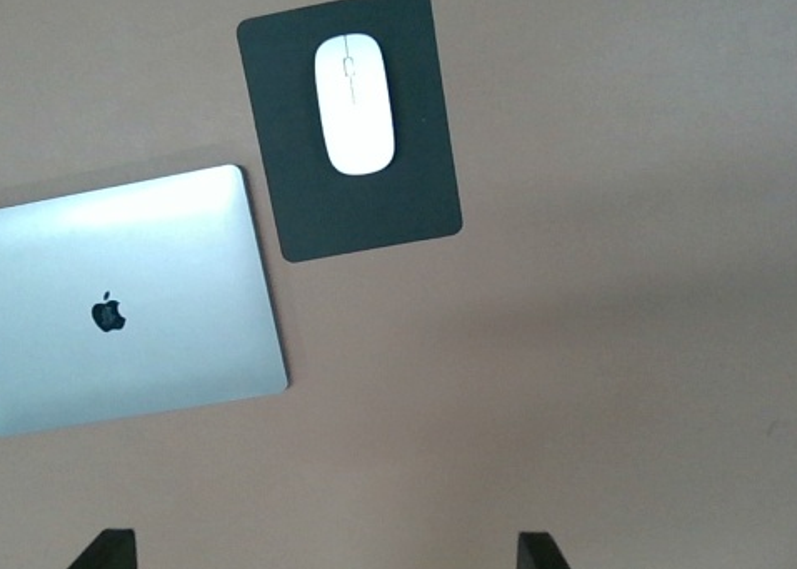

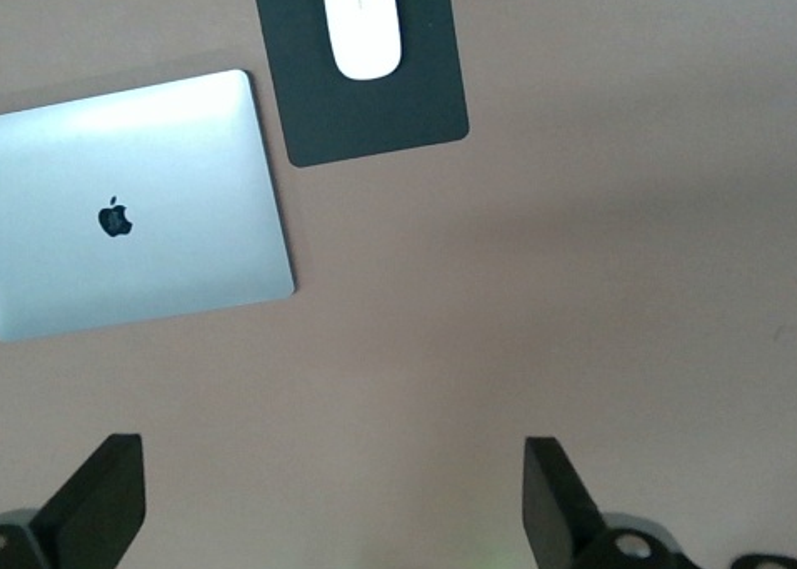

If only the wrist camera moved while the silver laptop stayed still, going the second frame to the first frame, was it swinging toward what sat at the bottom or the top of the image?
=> The top.
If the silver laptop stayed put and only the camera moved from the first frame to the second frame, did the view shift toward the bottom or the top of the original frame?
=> The bottom.
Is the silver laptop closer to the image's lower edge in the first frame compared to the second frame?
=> Yes.
